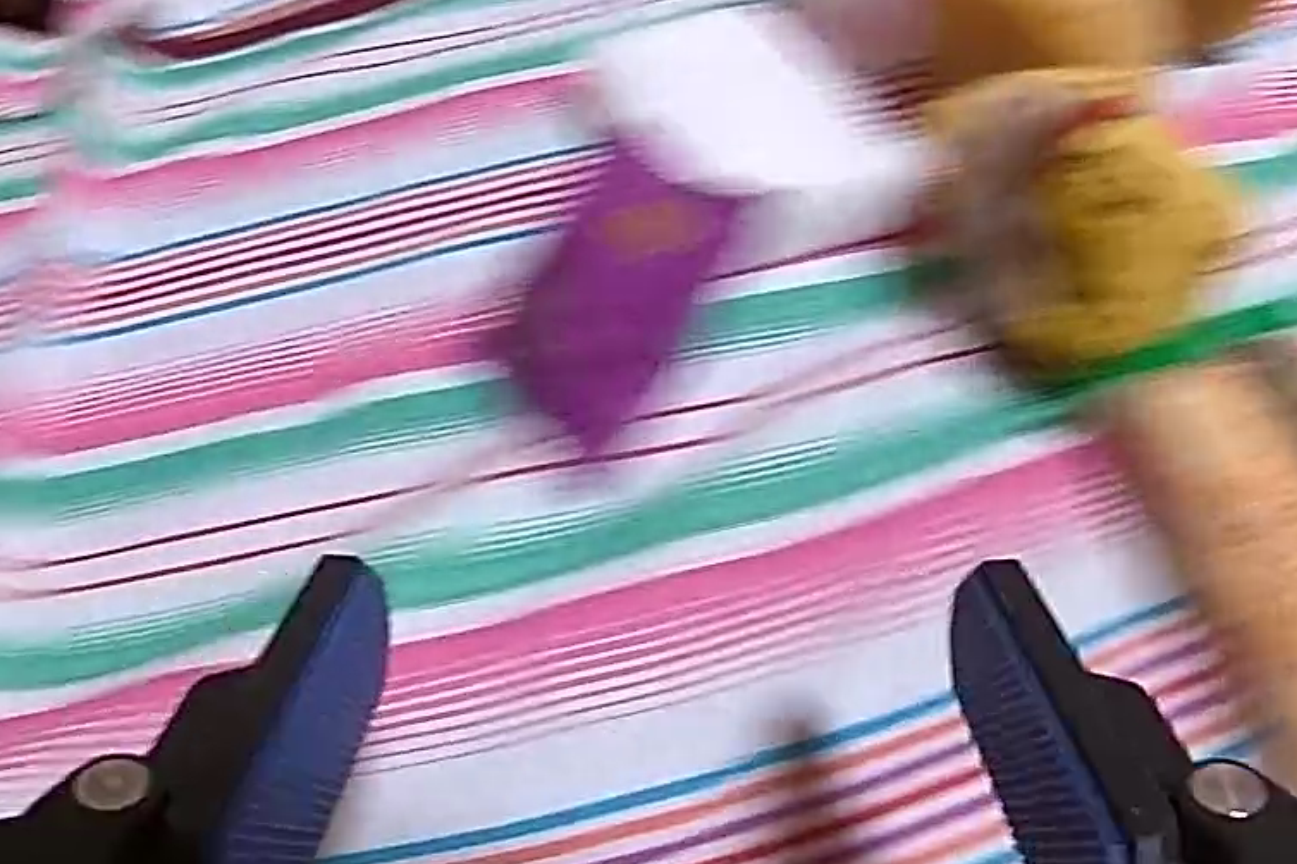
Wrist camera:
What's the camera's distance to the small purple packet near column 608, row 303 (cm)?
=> 19.6 cm
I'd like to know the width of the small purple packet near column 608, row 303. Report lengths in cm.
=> 3.1 cm
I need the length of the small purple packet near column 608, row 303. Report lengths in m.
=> 0.052 m
